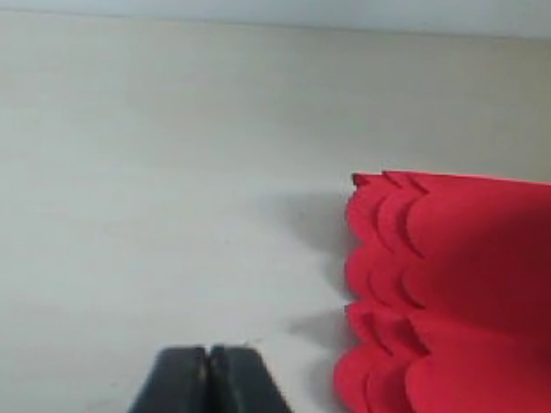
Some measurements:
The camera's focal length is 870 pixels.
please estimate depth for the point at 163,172 It's roughly 48.9 centimeters from the lens.
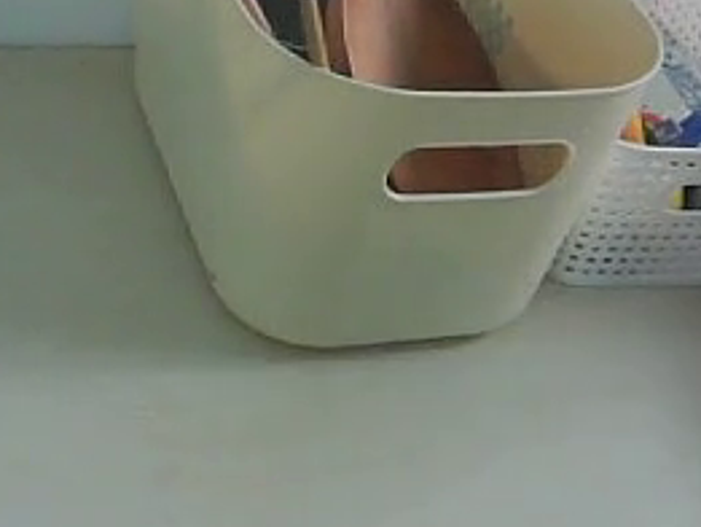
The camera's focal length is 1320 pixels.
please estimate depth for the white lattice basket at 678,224 It's roughly 63.4 centimeters from the lens.
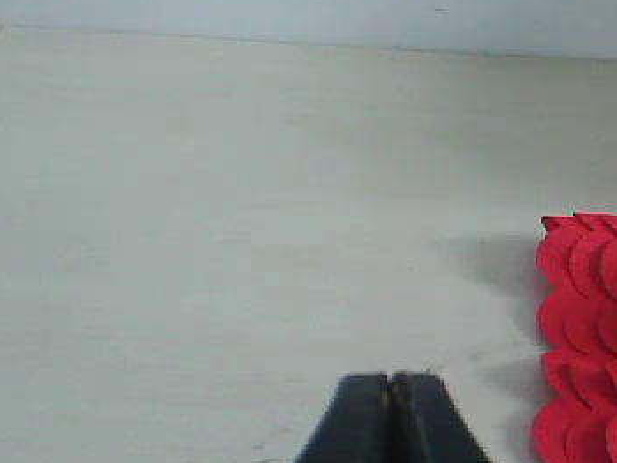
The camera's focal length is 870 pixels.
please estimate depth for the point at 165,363 It's roughly 38.7 centimeters from the lens.
